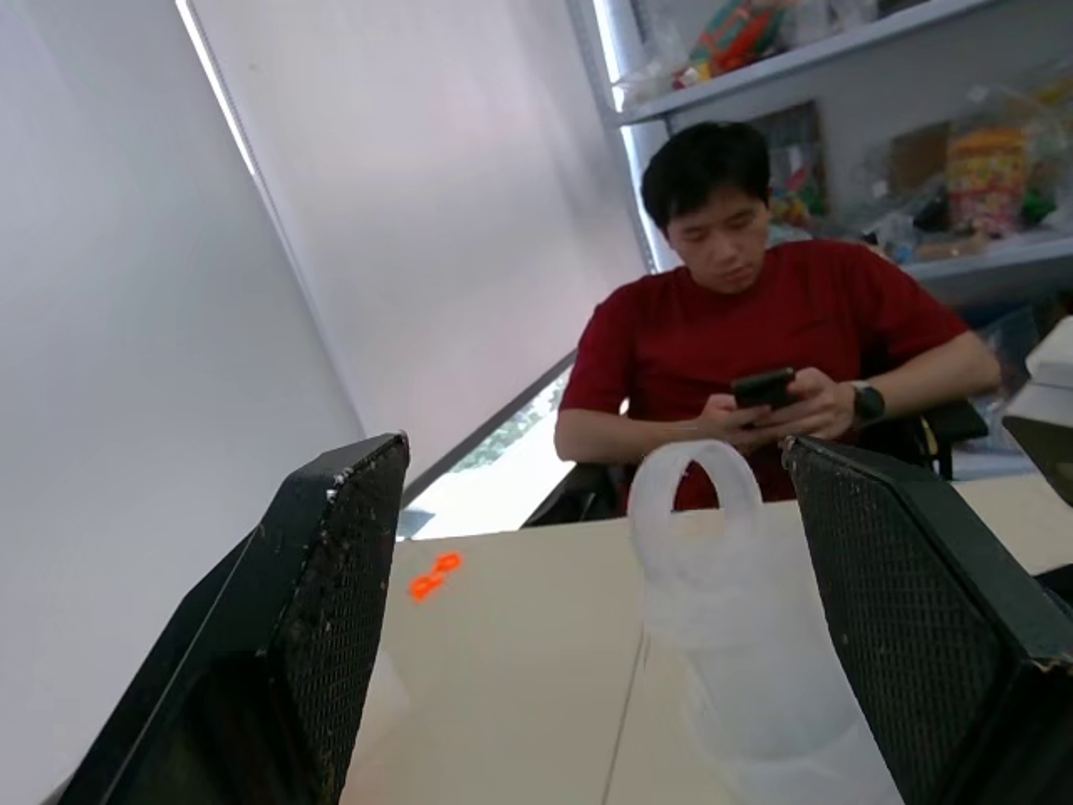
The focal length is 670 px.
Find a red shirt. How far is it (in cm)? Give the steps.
Position in the image: (668, 342)
Opposite edges: (574, 370), (919, 287)
Apparent size = √((919 - 574)² + (370 - 287)²) = 355 px
True size ≈ 54.1 cm
Depth = focal length × true size / apparent size = 670 × 54.1 / 355 = 102.1 cm
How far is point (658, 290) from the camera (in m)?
1.101
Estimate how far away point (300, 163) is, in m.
0.940
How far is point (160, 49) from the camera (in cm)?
77.9
